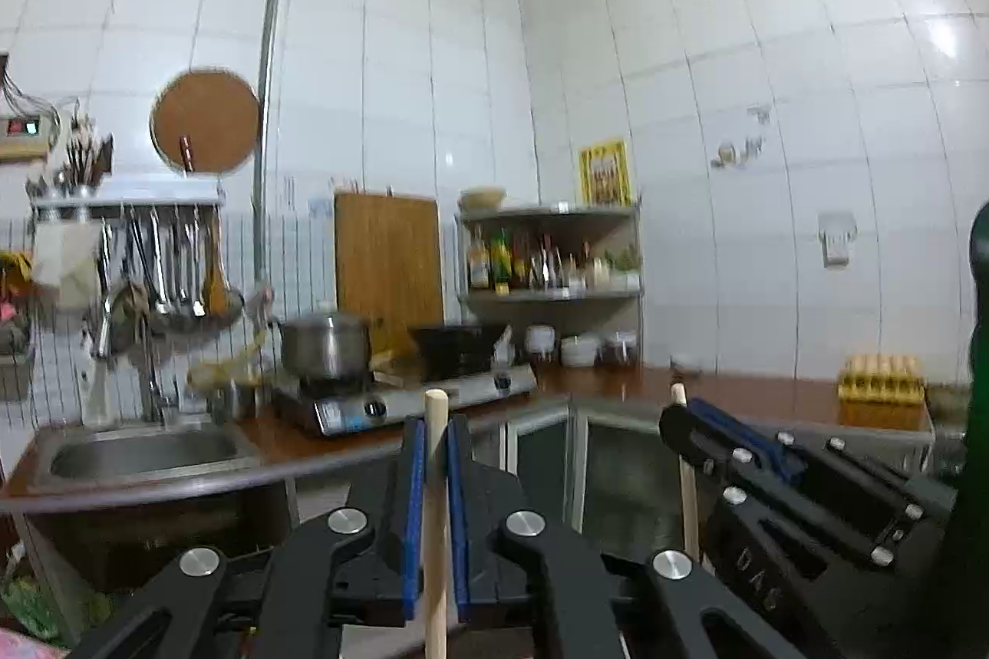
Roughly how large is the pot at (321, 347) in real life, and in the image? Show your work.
True size ≈ 23.2 cm
Edges: (281, 350), (369, 344)
Size in the image = sqrt((369 - 281)^2 + (350 - 344)^2) = 88 px
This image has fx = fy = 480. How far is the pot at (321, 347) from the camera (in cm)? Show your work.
Distance from the camera = focal length * true size / size in the image = 480 * 23.2 / 88 = 126.5 cm
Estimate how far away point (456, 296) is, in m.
1.89
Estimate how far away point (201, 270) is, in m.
1.26
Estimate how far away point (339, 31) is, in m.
1.55
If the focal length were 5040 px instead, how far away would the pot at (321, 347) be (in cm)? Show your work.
Distance from the camera = focal length * true size / size in the image = 5040 * 23.2 / 88 = 1328.7 cm
